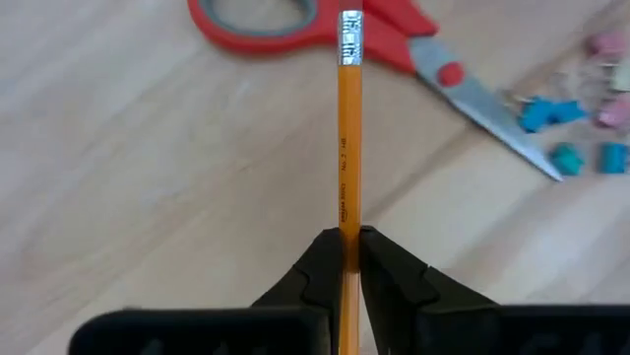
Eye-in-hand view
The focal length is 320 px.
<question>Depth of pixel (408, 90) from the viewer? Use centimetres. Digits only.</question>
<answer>13.8</answer>
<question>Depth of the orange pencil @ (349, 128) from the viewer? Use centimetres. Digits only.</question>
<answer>8.8</answer>
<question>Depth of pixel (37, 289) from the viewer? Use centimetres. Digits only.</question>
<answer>12.4</answer>
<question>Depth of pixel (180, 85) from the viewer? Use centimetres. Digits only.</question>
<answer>12.3</answer>
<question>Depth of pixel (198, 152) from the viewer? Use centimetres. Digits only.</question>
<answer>12.7</answer>
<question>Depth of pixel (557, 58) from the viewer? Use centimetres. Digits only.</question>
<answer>14.7</answer>
